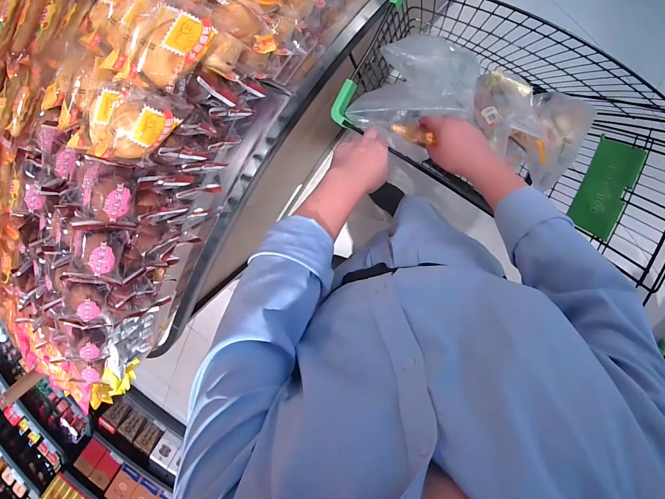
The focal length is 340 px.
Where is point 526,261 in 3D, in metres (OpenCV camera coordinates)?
(0.231, 0.013, 0.351)

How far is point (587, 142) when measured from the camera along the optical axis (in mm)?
656

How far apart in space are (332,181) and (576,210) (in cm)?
65.7

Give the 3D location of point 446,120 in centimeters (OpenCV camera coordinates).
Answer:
(16.8, -20.2, 46.7)

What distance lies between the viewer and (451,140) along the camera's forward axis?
45.1 cm

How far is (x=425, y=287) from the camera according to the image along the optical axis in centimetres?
30.8

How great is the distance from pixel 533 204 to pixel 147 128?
456 millimetres

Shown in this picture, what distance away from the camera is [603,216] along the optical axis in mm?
602

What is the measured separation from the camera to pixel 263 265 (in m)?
0.360

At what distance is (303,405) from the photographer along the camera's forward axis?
259 mm

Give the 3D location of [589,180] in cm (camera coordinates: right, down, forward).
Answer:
(64.9, -18.9, 65.6)

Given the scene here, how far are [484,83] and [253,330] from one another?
0.775 meters

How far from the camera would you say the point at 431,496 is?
0.160m

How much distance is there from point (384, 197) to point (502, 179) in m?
0.940

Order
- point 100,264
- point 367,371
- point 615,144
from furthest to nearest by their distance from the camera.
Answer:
point 615,144
point 100,264
point 367,371

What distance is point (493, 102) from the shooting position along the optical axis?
688 millimetres

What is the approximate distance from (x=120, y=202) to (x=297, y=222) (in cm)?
23.1

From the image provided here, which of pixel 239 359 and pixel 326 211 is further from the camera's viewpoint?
pixel 326 211

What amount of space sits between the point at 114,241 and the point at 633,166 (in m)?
1.032

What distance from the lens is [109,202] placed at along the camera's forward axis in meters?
0.342

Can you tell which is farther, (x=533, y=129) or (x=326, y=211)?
(x=533, y=129)

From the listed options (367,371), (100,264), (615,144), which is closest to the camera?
(367,371)
